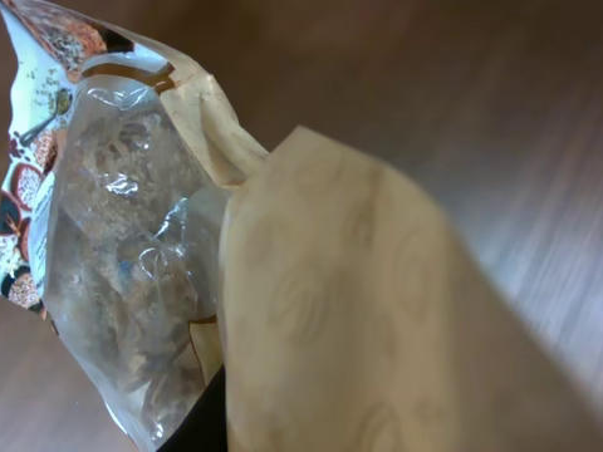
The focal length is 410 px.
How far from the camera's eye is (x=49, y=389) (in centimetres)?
17.4

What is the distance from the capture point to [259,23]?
0.686 feet

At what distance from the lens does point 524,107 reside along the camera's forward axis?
0.242 meters

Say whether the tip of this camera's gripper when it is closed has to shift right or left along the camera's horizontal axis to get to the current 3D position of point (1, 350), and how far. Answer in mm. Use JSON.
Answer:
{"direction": "left", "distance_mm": 127}

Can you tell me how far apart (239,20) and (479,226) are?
0.169 meters

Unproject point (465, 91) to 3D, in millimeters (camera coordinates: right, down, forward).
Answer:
(92, -76, 234)

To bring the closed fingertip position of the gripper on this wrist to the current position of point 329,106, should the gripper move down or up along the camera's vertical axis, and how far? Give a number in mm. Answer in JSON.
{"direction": "up", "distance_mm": 98}

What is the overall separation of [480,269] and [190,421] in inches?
8.02

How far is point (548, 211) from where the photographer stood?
0.791 ft

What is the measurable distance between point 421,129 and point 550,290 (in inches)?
4.61

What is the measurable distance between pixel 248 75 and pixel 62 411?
7.14 inches

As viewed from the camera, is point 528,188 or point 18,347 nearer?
point 18,347

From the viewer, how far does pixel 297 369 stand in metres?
0.068

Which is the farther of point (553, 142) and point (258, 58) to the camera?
point (553, 142)

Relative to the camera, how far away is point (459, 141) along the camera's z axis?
0.231m

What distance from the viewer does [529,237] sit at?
23.7 centimetres

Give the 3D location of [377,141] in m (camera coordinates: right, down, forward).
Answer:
(0.040, -0.045, 0.220)

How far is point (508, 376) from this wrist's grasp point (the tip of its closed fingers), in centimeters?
18.6

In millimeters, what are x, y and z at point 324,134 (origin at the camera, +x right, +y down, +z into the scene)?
(12, -47, 213)

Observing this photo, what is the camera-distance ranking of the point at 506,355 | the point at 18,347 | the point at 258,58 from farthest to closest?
the point at 506,355, the point at 258,58, the point at 18,347

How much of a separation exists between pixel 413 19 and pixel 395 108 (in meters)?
0.054

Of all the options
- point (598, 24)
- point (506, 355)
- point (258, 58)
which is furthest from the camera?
point (598, 24)

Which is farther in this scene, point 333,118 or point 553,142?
point 553,142

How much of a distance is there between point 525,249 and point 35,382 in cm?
25.9

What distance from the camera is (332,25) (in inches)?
8.61

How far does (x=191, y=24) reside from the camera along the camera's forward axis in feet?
0.661

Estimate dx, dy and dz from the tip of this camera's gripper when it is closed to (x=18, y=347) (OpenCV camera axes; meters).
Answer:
(-0.120, 0.020, 0.078)
